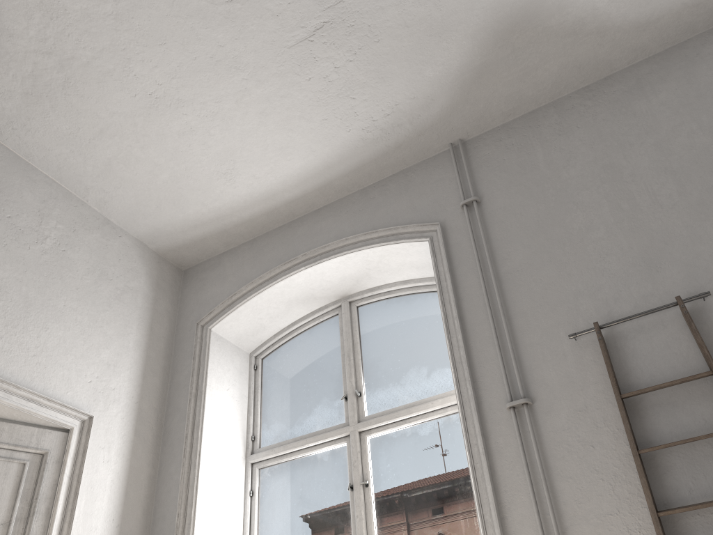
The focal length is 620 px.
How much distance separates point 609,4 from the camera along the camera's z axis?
347 cm

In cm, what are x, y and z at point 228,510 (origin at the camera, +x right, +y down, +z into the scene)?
(-84, 156, 406)

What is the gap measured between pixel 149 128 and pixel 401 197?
1.71m

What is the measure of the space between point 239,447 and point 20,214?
6.95ft

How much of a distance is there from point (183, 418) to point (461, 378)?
6.71 ft

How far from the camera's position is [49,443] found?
3.56 m

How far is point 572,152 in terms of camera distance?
12.1 feet

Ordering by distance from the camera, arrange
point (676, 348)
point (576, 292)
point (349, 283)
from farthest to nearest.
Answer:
point (349, 283), point (576, 292), point (676, 348)

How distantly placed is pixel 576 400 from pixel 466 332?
2.35ft

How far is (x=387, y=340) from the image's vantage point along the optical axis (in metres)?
4.35

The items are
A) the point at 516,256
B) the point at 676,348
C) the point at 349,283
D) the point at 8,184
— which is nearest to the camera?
the point at 676,348

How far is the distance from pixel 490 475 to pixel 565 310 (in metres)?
0.93

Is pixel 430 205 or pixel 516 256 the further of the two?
pixel 430 205

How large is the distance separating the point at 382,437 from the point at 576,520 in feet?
4.96

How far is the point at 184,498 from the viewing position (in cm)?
387

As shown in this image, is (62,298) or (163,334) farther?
(163,334)

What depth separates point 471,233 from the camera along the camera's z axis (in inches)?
147

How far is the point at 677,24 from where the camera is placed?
11.8ft

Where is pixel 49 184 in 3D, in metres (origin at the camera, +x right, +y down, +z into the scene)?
(-2.08, -0.60, 4.19)

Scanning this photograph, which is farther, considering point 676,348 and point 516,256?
point 516,256

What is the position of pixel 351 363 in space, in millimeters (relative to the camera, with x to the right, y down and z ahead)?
(-32, 637, 4351)

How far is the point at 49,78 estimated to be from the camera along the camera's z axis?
11.8ft

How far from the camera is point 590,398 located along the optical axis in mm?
2929
